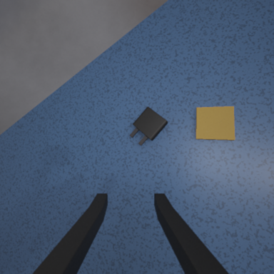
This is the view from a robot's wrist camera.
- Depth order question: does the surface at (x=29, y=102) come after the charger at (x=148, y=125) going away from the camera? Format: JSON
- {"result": true}
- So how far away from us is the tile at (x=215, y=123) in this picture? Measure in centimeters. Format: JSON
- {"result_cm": 22.7}
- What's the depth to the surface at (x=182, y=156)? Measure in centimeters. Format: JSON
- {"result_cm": 23.7}
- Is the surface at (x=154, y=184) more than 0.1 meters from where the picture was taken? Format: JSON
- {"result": true}
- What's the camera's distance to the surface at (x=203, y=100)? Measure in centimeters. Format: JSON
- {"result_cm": 24.5}
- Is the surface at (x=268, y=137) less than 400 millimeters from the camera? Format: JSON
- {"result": true}
